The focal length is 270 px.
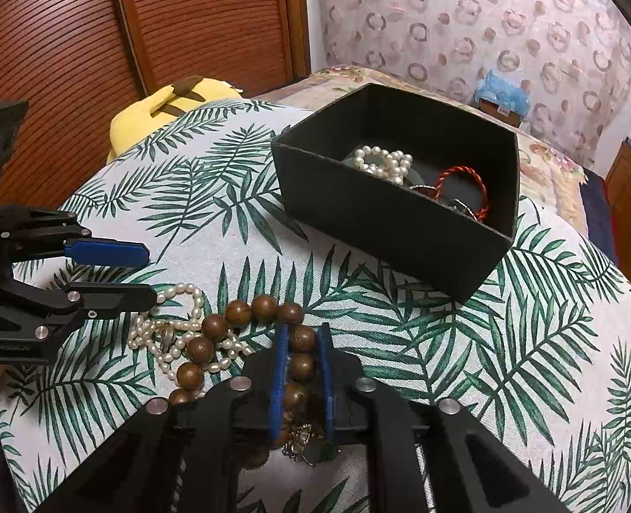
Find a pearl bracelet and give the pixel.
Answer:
(385, 161)

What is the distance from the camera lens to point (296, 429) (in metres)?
0.098

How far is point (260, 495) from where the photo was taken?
8.3cm

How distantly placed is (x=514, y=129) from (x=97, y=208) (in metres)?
1.385

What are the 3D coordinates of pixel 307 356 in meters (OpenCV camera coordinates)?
(-0.003, 0.043, 0.112)

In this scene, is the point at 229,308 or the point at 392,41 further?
the point at 392,41

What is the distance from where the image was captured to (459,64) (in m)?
1.286

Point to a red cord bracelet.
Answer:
[466,179]

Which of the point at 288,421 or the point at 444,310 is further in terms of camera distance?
the point at 444,310

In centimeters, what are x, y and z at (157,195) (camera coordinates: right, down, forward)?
(-14.0, -5.5, 20.8)

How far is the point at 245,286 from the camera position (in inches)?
5.86

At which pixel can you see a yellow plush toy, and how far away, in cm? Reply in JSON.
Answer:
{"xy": [171, 99], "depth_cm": 51.6}

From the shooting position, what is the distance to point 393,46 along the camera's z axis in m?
1.448

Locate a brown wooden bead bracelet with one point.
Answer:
(215,328)

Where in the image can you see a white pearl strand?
[171,328]

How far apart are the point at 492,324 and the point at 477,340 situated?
1.5 centimetres

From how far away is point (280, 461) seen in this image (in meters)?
0.094

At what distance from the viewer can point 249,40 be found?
31.84 inches

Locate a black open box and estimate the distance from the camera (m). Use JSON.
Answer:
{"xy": [392, 227], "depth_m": 0.128}

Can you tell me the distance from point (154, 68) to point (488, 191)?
916mm

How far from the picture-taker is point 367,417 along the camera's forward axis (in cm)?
6.8

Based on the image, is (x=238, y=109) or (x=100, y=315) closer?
(x=100, y=315)

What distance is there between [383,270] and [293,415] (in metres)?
0.091
